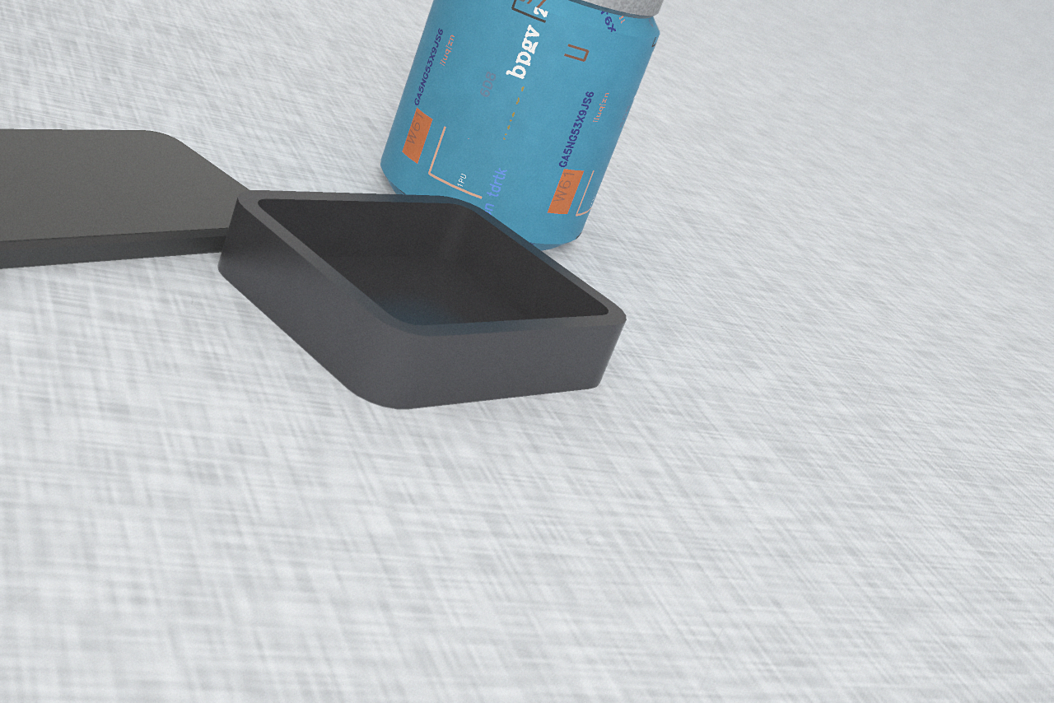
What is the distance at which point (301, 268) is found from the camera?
410 mm

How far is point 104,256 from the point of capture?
16.31 inches

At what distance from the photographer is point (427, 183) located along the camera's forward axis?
53.4 cm

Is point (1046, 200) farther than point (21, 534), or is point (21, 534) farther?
point (1046, 200)

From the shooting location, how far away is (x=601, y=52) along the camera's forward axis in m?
0.513

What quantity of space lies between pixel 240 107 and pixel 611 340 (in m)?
0.214

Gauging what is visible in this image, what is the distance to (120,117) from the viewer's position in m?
0.526

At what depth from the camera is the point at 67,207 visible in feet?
1.381

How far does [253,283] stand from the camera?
1.397 feet

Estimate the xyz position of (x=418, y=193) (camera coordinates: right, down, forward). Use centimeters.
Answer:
(-4.0, -5.8, 53.7)

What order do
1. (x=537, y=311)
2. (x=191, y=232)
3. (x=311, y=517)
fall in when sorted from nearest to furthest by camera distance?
(x=311, y=517) < (x=191, y=232) < (x=537, y=311)

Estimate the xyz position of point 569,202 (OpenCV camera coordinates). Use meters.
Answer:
(0.016, -0.055, 0.542)

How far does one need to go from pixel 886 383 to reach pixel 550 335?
0.186m

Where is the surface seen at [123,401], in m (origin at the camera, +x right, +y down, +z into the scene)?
(-0.097, 0.012, 0.353)

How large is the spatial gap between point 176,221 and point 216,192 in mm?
34

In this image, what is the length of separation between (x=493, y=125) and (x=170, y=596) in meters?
0.267

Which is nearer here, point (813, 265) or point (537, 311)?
point (537, 311)

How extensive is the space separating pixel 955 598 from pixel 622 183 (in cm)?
31.1

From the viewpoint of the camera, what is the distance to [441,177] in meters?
0.531

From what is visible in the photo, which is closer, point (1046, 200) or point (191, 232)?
point (191, 232)

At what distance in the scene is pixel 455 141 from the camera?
20.68 inches

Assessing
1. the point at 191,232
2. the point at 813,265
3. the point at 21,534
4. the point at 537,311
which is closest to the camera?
the point at 21,534

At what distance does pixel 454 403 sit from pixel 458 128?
145 millimetres
